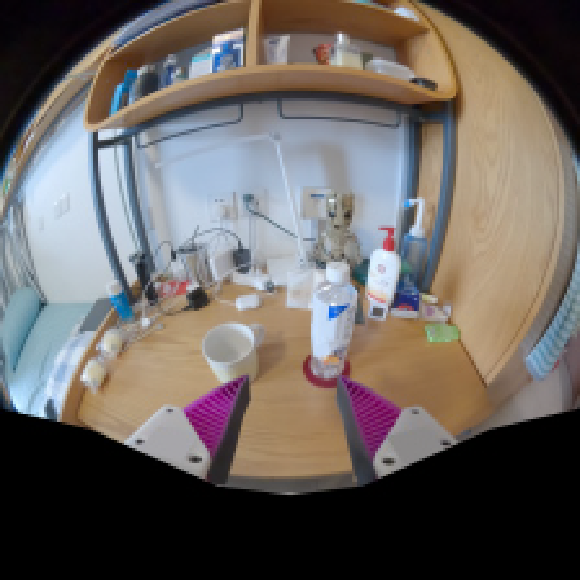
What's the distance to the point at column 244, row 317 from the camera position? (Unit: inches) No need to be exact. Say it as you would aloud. twenty inches
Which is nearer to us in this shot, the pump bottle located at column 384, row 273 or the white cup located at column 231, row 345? the white cup
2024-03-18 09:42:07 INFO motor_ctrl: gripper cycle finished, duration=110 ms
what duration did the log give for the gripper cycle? the log gave a duration of 110 ms.
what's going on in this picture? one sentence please a gripper with two purple-ridged fingers is facing a cluttered wooden desk with a mug, bottles and cables on it, under a wooden shelf.
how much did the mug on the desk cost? can't tell from a photo
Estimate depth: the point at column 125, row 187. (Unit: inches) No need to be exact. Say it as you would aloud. twenty inches
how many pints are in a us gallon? 8 pints
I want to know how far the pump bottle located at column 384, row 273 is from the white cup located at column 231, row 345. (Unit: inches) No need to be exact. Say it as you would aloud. fourteen inches
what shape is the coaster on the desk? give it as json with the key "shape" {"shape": "round"}
